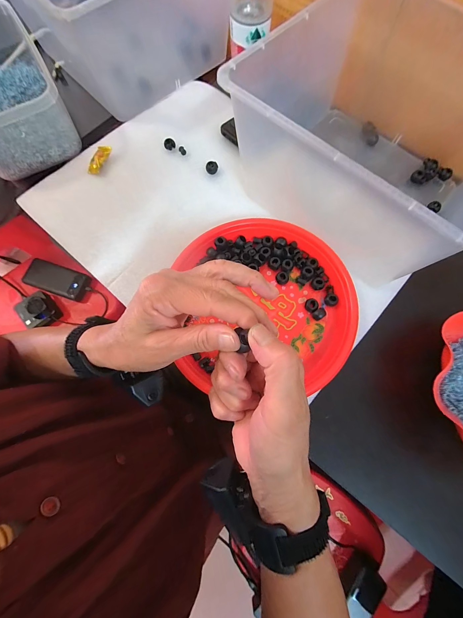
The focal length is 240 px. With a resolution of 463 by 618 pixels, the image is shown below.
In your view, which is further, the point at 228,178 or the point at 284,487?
the point at 228,178

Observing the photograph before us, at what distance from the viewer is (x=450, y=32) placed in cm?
31.9

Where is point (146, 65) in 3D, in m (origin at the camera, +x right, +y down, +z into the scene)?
(-0.162, -0.472, 0.518)

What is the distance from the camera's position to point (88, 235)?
0.379 meters

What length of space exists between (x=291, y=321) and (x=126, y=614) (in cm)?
29.1

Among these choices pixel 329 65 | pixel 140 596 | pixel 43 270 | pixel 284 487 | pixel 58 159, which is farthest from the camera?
pixel 43 270

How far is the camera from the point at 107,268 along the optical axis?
1.187 feet

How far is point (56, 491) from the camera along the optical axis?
0.621 ft

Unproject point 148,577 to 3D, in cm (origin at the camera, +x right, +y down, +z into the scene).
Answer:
(-6.5, 21.3, 18.7)

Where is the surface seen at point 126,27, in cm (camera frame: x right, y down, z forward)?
(-17.8, -48.9, 46.9)

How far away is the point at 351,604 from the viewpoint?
412mm

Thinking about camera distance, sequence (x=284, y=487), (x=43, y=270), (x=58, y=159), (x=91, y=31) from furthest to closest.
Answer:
1. (x=43, y=270)
2. (x=91, y=31)
3. (x=58, y=159)
4. (x=284, y=487)

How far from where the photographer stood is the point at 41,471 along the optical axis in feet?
0.628

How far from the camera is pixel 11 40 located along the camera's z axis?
485mm

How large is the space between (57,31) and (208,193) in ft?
1.276

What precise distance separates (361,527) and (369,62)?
0.869 m

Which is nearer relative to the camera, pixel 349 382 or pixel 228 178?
pixel 228 178

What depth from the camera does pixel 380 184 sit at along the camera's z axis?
8.20 inches

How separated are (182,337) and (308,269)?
22.4 cm

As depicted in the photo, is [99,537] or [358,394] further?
[358,394]

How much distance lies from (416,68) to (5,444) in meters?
0.669

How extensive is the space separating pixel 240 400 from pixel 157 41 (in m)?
0.663

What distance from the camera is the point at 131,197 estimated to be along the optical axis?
404mm
